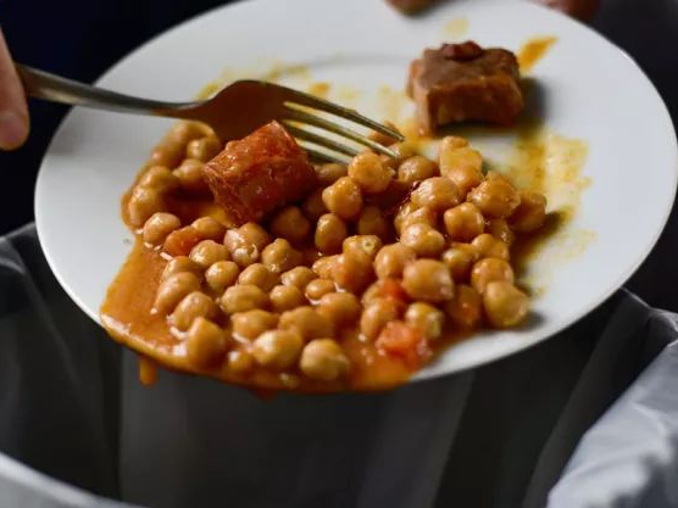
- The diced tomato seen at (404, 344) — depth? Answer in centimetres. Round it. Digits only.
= 44
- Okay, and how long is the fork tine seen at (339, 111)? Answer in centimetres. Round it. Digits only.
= 5
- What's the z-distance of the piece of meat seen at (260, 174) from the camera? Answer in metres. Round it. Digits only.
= 0.49
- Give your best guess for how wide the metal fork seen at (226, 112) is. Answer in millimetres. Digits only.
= 20
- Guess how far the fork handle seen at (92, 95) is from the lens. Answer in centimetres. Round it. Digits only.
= 53
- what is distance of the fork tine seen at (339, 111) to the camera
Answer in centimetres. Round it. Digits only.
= 52
